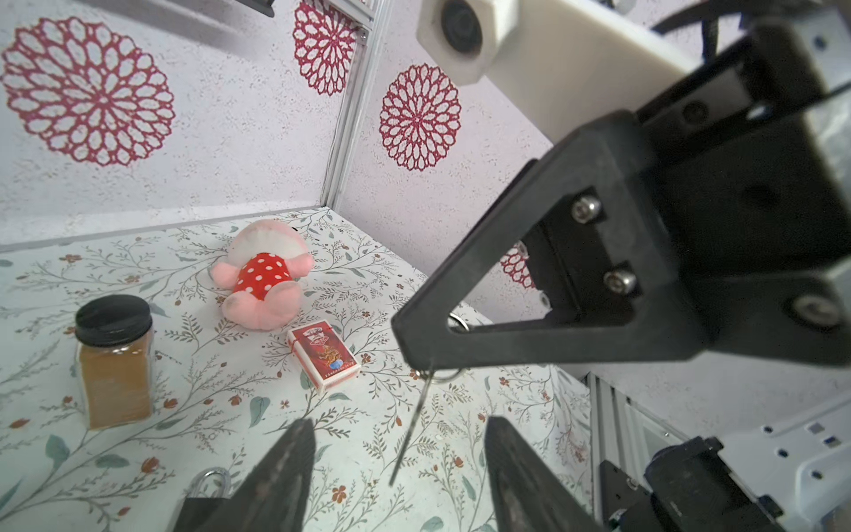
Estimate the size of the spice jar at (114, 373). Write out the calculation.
Actual size ≈ 11.0 cm
Endpoints: (113, 295), (115, 425)
Size in the image = √((115 - 113)² + (425 - 295)²) = 130 px
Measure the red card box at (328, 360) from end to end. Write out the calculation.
Actual size ≈ 8.9 cm
Endpoints: (306, 325), (341, 382)
Size in the image = √((341 - 306)² + (382 - 325)²) = 67 px
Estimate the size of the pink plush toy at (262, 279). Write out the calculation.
Actual size ≈ 15.3 cm
Endpoints: (232, 320), (298, 233)
Size in the image = √((298 - 232)² + (320 - 233)²) = 109 px
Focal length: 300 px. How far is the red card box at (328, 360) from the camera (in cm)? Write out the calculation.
Depth = focal length × actual size / size in the image = 300 × 8.9 / 67 = 39.9 cm
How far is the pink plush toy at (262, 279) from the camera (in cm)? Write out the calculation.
Depth = focal length × actual size / size in the image = 300 × 15.3 / 109 = 42.1 cm
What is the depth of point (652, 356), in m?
0.080
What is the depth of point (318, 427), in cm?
32.4
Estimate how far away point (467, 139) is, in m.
0.634
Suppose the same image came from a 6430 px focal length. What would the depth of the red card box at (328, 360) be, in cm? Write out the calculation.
Depth = focal length × actual size / size in the image = 6430 × 8.9 / 67 = 854.1 cm
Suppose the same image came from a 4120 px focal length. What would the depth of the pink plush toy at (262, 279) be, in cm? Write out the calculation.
Depth = focal length × actual size / size in the image = 4120 × 15.3 / 109 = 578.3 cm
